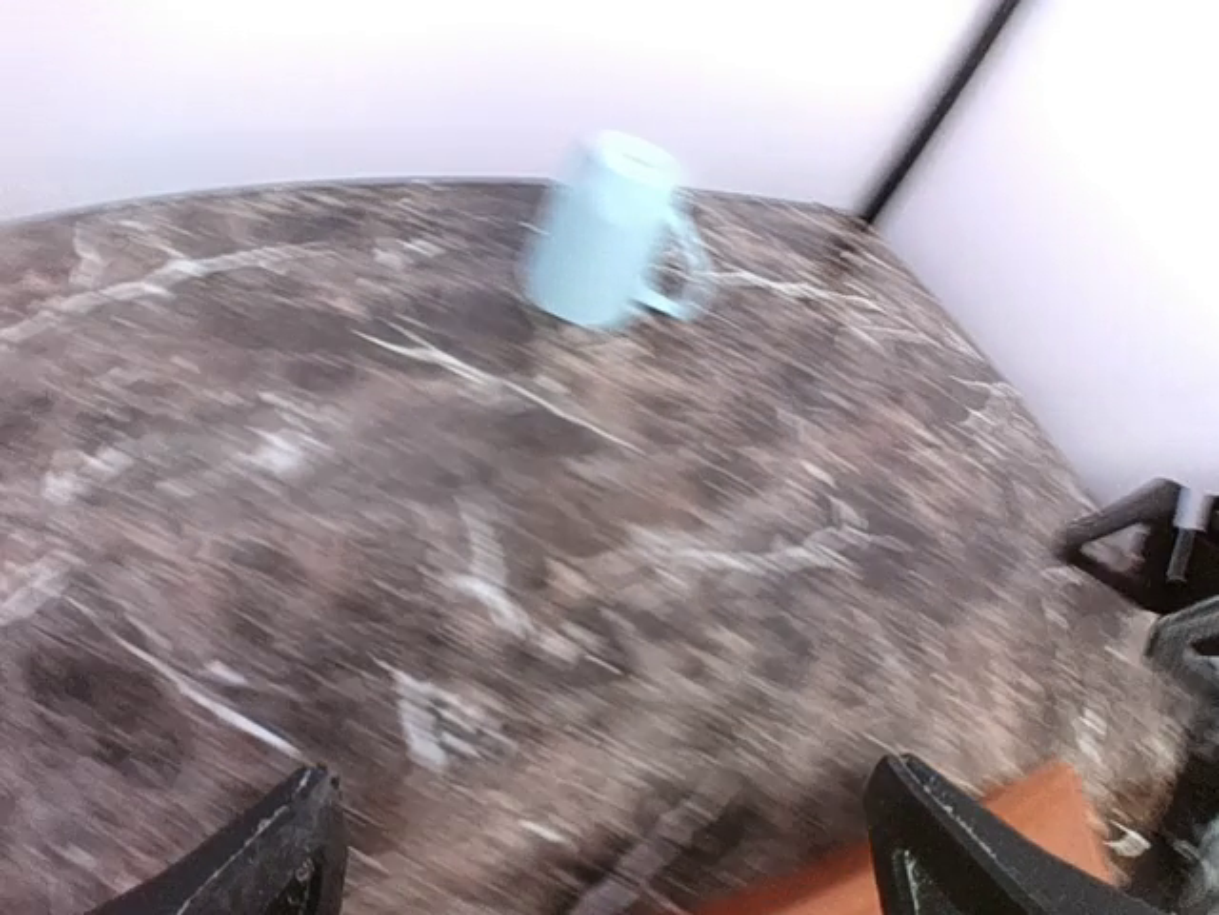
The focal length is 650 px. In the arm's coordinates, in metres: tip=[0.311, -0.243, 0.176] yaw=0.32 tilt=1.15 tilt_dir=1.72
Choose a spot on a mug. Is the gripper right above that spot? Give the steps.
Mug: pixel (606, 220)
Going straight down, the gripper lands at: (458, 868)
Error right in the picture ≈ 0.034 m
Error up in the picture ≈ 0.324 m
Picture right, in the arm's axes = (cos(yaw), sin(yaw)) = (cos(0.32), sin(0.32)) = (0.949, 0.315)
Picture up, in the arm's axes = (-sin(yaw), cos(yaw)) = (-0.315, 0.949)
Move = error right · picture right + error up · picture up = 0.034 · (0.949, 0.315) + 0.324 · (-0.315, 0.949) = (-0.070, 0.318) m
Goal = tip + move = (0.311, -0.243) + (-0.070, 0.318) = (0.241, 0.075) m
Distance to move = √((-0.070)² + 0.318²) = 0.326 m
Lined up (within 0.02 m)? 0.326 ≥ 0.02, so no
